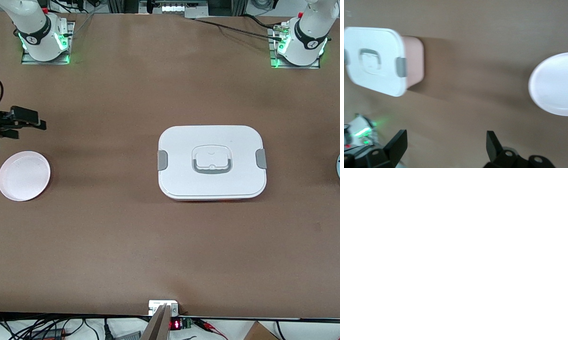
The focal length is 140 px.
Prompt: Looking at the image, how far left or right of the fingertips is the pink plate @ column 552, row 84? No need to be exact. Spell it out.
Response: right by thirty centimetres

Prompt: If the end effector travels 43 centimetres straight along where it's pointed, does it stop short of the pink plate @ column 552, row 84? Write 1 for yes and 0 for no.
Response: 0

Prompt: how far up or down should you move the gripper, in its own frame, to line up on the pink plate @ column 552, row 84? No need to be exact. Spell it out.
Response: up by three centimetres

